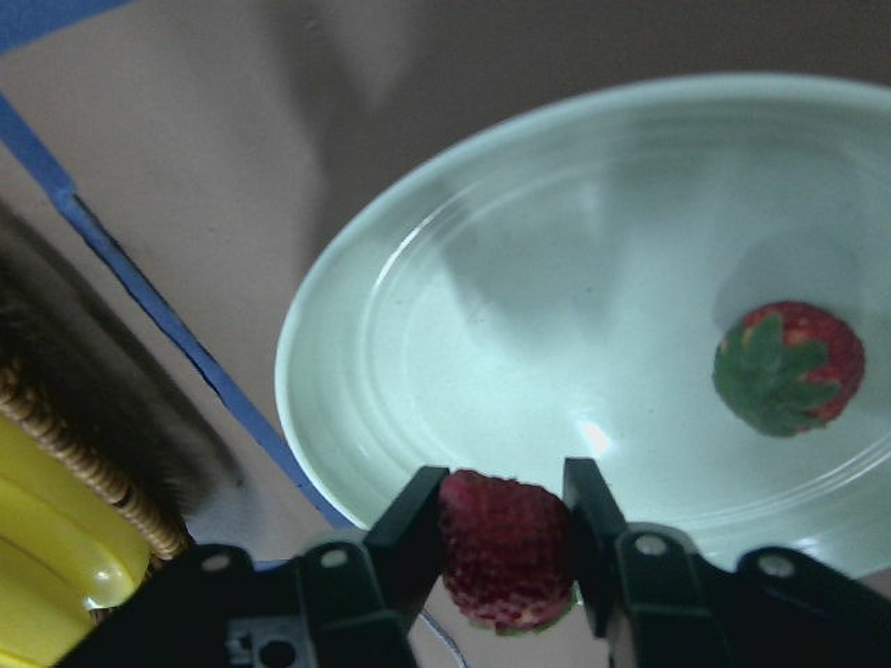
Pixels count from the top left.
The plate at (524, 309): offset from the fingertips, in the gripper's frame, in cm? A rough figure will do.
It's 1 cm to the right, 4 cm up and 1 cm forward in the gripper's frame.

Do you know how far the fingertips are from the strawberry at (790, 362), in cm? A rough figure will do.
7 cm from the fingertips.

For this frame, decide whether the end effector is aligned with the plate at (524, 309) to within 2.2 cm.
No.

